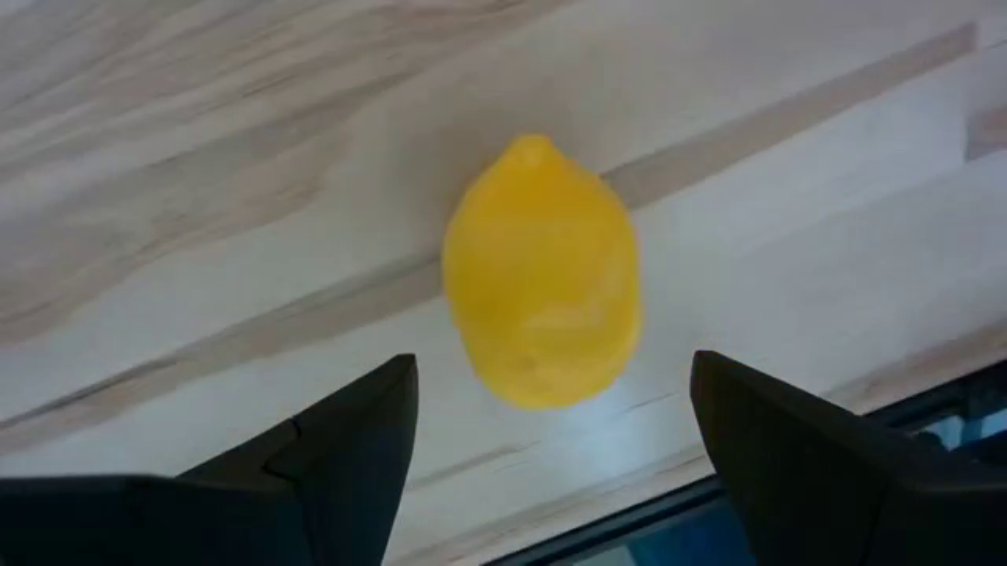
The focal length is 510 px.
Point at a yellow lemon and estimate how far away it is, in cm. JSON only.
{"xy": [543, 272], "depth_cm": 10.9}
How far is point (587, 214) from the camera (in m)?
0.112
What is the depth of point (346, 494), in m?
0.070
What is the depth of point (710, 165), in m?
0.149
